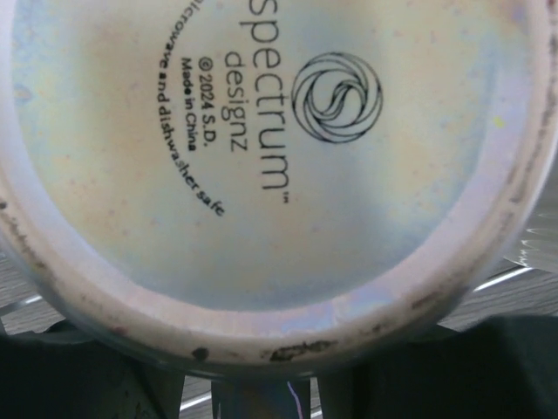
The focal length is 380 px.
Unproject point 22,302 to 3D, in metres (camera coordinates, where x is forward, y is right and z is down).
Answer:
(0.198, -0.142, 0.051)

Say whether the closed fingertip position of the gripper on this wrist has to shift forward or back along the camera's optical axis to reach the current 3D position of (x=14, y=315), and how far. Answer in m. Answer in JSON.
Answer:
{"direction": "forward", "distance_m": 0.054}

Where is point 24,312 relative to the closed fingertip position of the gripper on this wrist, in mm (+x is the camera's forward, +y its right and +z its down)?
(54, -132, 39)

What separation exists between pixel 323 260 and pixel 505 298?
201mm

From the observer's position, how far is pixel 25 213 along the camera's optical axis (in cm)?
5.3

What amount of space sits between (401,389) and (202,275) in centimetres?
3.3

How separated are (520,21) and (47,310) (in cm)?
23.6

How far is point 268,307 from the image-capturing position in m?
0.054

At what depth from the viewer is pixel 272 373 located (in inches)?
2.13

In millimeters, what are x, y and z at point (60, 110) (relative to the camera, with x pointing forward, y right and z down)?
(55, -33, -15)

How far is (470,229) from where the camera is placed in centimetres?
5.5

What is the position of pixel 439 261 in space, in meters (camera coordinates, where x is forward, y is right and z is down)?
(0.055, 0.023, 0.007)

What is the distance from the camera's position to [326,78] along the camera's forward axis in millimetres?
57

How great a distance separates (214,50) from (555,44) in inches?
1.89

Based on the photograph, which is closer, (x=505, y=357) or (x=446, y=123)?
(x=505, y=357)

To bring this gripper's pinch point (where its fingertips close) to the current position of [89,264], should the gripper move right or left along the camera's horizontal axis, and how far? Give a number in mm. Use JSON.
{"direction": "left", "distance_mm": 16}

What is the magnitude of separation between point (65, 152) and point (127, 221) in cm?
1.4

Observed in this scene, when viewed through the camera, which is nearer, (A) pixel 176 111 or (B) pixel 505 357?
(B) pixel 505 357

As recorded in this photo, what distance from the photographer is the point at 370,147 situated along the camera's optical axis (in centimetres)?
5.7

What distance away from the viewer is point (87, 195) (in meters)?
0.055

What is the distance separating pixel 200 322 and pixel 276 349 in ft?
0.038

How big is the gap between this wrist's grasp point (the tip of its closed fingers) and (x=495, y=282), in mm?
147

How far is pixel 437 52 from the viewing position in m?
0.058

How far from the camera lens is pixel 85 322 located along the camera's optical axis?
5.4 cm
